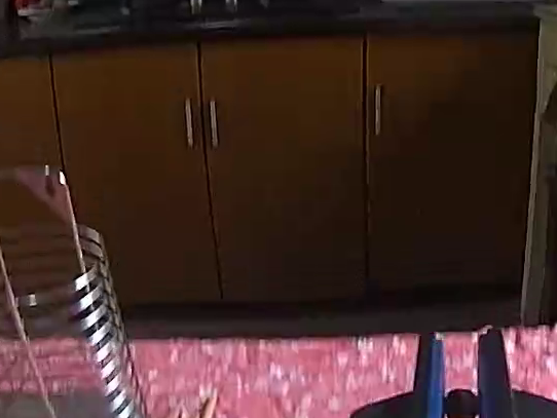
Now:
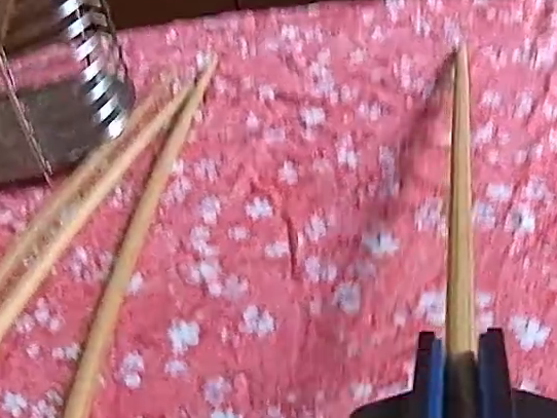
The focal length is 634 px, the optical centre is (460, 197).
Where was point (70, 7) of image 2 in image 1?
[105, 370]
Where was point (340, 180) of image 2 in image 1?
out of view
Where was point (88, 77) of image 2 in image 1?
out of view
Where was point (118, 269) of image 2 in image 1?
out of view
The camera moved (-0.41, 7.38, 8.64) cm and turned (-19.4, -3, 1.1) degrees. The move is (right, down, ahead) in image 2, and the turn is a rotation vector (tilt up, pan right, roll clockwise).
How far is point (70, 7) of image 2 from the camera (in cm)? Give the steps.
Match in image 1: (105, 370)
Lens distortion: too large to triangulate
Depth ≈ 22.4 cm
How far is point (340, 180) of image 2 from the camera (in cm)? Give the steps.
Match in image 1: out of view, so can't triangulate
Depth ≈ 25.3 cm
